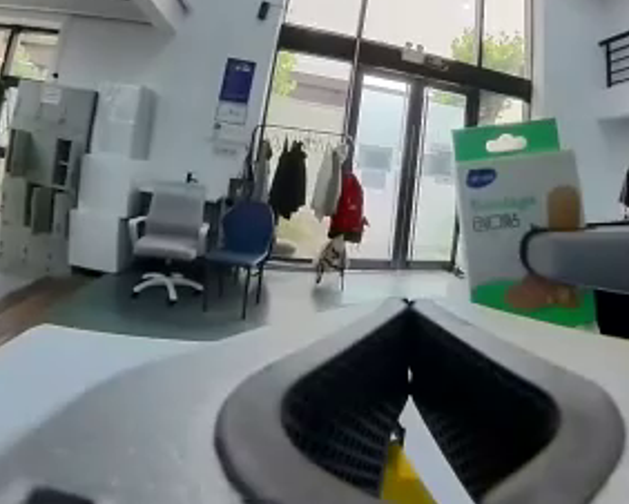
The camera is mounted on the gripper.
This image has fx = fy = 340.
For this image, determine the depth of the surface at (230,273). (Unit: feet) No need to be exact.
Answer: Roughly 12 feet from the viewpoint.
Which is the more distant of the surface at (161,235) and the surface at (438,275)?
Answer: The farther one is the surface at (438,275).
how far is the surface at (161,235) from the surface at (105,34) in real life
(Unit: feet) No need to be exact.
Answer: Close to 8 feet.
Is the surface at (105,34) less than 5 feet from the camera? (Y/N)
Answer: N
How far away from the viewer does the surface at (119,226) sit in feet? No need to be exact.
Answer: It's 10 feet away.
